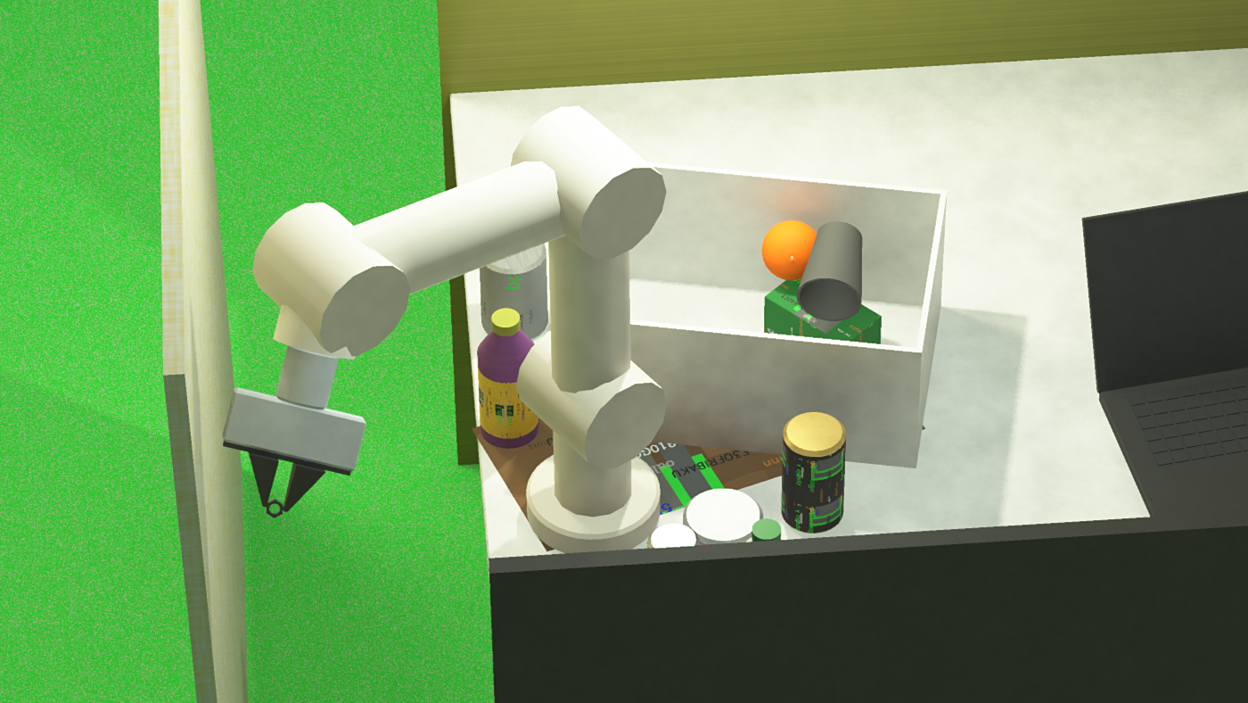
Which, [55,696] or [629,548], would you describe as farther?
[55,696]

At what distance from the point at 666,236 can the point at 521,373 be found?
15.75 inches

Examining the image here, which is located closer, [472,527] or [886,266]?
[886,266]

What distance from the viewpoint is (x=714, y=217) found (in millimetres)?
5173

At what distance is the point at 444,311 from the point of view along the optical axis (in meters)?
6.12

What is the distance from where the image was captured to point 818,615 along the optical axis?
4.50m

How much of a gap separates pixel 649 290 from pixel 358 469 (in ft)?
2.59

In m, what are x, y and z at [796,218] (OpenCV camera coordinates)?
(0.189, -0.146, 5.155)

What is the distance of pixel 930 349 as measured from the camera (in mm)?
5079

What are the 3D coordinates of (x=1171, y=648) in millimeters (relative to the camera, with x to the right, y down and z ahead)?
(533, 288, 4566)

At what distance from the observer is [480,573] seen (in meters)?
5.77

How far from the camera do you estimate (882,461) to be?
5032 mm

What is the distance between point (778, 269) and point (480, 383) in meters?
0.35

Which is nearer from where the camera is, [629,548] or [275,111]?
[629,548]

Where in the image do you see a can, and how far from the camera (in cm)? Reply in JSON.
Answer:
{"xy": [722, 516], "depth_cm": 493.3}

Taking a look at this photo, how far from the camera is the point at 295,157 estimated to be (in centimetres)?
634.4

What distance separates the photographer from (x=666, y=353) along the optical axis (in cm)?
497.3

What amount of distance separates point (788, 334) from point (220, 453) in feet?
2.10
